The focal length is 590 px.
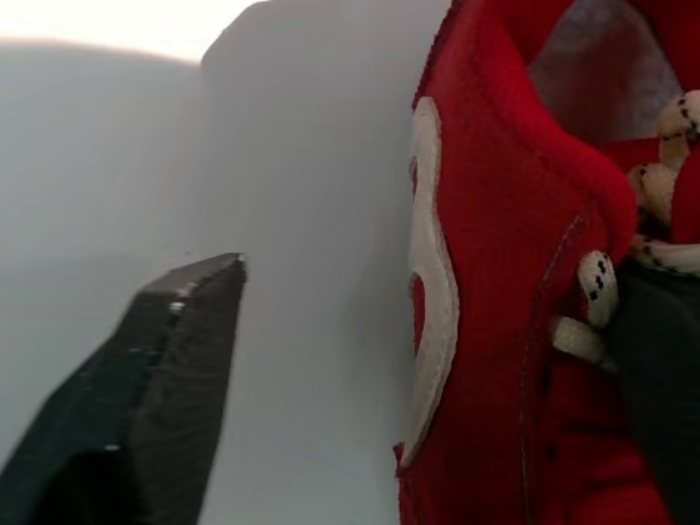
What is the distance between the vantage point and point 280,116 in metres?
0.130

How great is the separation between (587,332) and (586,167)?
24mm

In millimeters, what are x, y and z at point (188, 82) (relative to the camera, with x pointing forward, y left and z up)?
(131, 36, 40)

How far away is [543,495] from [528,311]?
0.028 m

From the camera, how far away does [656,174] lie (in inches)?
3.67

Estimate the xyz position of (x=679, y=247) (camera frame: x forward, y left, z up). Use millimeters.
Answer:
(82, -47, 2)

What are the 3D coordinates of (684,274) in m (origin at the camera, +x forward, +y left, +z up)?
(0.082, -0.047, -0.002)

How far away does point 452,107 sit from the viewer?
89mm

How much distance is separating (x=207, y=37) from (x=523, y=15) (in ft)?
0.248

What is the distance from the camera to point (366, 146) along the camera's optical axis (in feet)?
0.416

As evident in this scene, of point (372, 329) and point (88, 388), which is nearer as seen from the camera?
point (88, 388)

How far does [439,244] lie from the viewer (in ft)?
0.300

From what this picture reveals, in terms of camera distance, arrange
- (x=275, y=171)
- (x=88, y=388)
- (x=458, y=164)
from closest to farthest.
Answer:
(x=88, y=388) → (x=458, y=164) → (x=275, y=171)

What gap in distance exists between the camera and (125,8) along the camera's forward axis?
0.133 meters

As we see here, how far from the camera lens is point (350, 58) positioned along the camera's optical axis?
131 millimetres

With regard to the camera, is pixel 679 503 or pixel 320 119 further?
pixel 320 119

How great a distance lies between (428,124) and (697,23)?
0.047m

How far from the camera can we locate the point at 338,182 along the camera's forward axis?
0.413 feet

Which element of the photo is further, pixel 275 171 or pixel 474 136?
pixel 275 171

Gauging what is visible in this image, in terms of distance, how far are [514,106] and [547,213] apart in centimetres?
1.6

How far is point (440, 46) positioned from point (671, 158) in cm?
4.2

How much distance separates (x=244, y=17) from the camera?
13.3 cm

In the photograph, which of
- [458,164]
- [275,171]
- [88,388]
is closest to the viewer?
[88,388]
